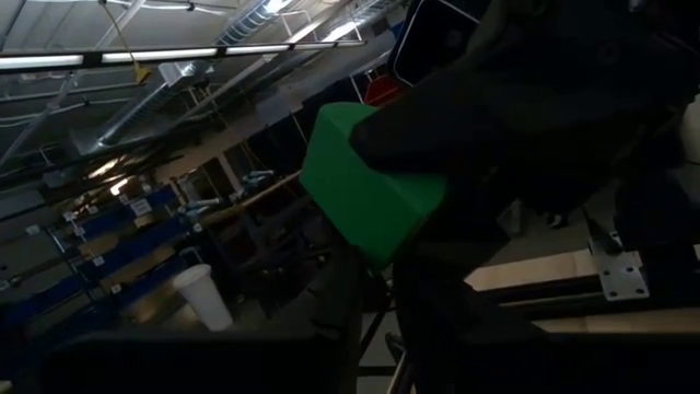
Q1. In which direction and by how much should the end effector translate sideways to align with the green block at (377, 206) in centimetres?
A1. 0.4 cm left.

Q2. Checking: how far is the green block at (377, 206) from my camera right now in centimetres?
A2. 8.9 cm.

